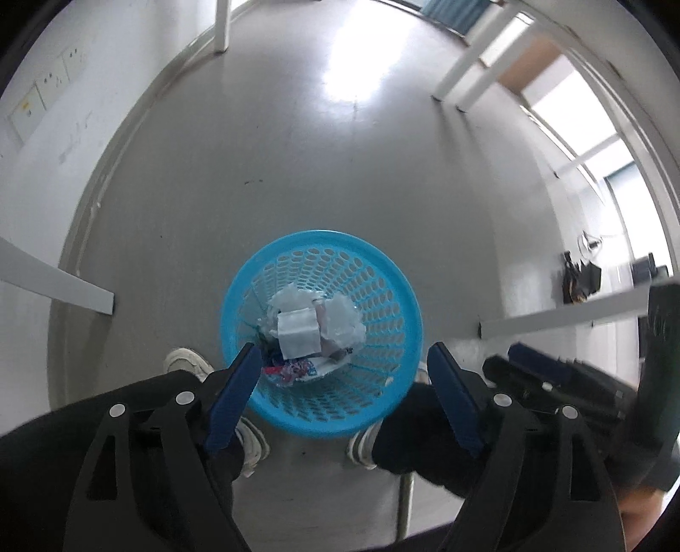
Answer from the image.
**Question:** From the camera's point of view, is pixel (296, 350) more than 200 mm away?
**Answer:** Yes

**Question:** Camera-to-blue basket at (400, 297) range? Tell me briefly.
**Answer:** The blue basket at (400, 297) sits about 361 mm away.

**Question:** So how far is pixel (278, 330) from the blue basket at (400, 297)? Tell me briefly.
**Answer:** It's about 206 mm.

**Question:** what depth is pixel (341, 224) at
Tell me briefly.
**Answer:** Approximately 626 mm.

